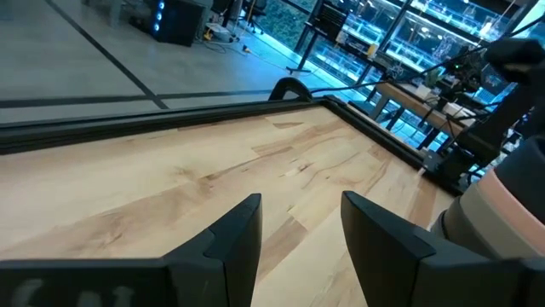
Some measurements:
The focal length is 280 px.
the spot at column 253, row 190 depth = 35.2 cm
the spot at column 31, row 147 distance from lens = 25.6 cm
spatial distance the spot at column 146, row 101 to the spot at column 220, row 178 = 191.6 cm
